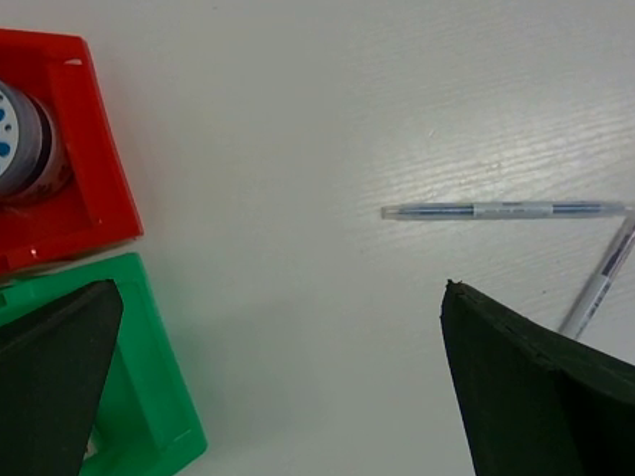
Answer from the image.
the point at column 431, row 217 distance to camera: 34.7 cm.
depth to the point at column 418, row 130: 34.8 cm.
the point at column 278, row 262 camera depth: 34.5 cm.
depth to the point at column 370, row 381: 34.6 cm.
